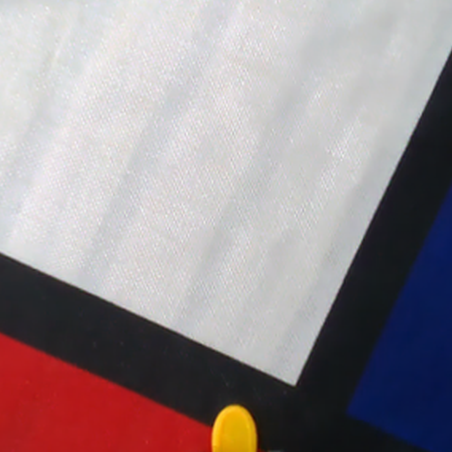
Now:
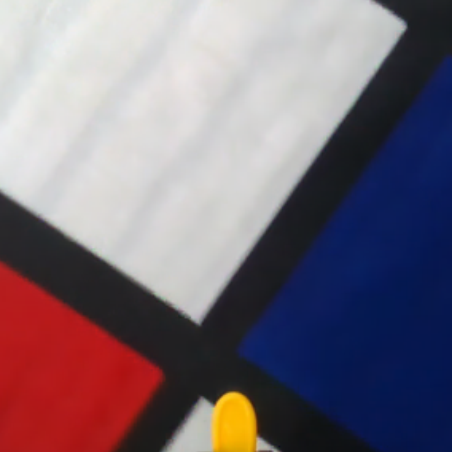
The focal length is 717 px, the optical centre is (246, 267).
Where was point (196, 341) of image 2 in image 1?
[294, 406]
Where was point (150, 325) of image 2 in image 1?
[237, 395]
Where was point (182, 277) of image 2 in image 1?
[267, 335]
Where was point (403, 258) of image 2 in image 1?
out of view
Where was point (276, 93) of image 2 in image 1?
[338, 100]
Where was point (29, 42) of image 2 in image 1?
[42, 92]
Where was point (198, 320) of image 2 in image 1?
[293, 381]
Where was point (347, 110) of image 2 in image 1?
[425, 105]
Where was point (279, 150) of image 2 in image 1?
[353, 165]
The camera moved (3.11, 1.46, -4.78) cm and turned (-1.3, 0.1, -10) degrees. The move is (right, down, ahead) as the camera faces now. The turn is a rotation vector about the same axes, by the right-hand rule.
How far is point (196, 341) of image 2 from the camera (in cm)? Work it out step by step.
In image 1: (294, 406)
Lens distortion: small
Without the rotation = (294, 406) rotated by (1.3, -0.1, 10) degrees = (269, 395)
Shift in x = 269 - 196 = 73 px
Pixels from centre = 269 - 246 = 23 px
Depth = (focal length · move right - pixels from centre · move ahead) / shift = (717 · 3.11 - 23 · (-4.78)) / 73 = (2229.87 - (-109.94)) / 73 = 2339.81 / 73 = 32.1 cm
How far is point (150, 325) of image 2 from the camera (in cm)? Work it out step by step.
In image 1: (237, 395)
Lens distortion: small
Without the rotation = (237, 395) rotated by (1.3, -0.1, 10) degrees = (215, 375)
Shift in x = 215 - 150 = 65 px
Pixels from centre = 215 - 246 = -31 px
Depth = (focal length · move right - pixels from centre · move ahead) / shift = (717 · 3.11 - (-31) · (-4.78)) / 65 = (2229.87 - 148.18) / 65 = 2081.69 / 65 = 32.0 cm
